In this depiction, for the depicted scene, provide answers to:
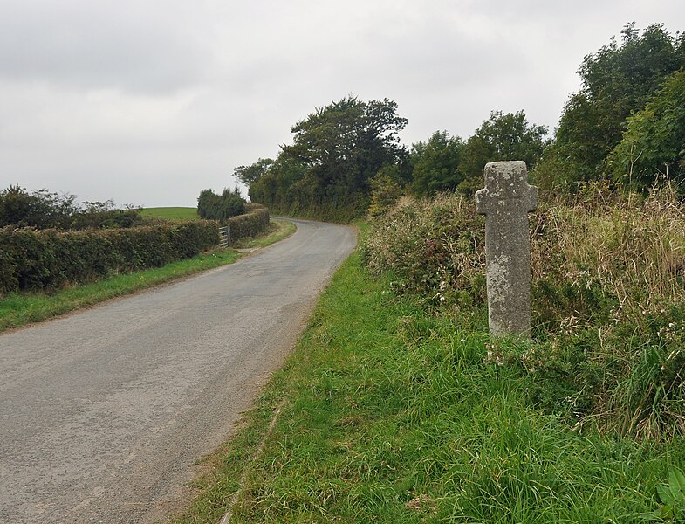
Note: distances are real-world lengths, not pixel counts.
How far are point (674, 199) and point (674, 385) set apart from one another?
3.53 metres

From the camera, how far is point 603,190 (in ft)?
27.0

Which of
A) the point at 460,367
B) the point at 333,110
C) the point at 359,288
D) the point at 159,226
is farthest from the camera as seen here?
the point at 333,110

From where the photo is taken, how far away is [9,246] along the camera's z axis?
12.5 m

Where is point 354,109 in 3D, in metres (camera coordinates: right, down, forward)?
(1.28, -15.97, 56.88)

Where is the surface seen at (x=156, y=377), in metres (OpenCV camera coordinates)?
(-2.30, 1.43, 6.71)

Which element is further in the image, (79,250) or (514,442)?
(79,250)

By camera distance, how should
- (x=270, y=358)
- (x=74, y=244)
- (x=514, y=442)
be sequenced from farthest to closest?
1. (x=74, y=244)
2. (x=270, y=358)
3. (x=514, y=442)

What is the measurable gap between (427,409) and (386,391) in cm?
70

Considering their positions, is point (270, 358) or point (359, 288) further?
point (359, 288)

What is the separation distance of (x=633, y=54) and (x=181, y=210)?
6772cm

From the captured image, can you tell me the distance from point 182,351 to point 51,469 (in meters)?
3.68

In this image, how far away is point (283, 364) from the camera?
713cm

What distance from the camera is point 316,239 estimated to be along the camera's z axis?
112 feet

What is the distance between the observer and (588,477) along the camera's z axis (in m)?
3.02

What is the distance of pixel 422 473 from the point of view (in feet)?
11.5

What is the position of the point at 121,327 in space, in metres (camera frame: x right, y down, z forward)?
(-3.99, 1.19, 9.81)

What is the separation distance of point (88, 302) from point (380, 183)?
3171 cm

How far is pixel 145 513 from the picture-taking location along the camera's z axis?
12.0 feet

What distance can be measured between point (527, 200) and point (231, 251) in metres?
22.3

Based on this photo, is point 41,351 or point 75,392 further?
point 41,351

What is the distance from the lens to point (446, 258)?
8539 mm

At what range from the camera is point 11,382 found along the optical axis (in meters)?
6.60
